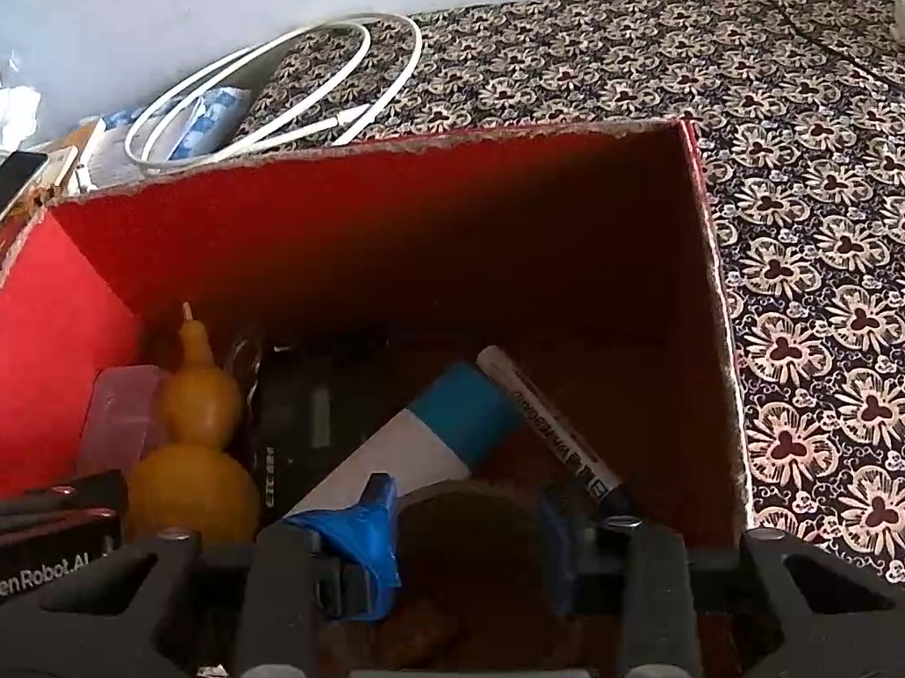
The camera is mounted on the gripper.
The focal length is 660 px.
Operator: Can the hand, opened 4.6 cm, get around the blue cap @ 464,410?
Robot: Yes
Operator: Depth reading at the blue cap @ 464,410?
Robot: About 25.2 cm
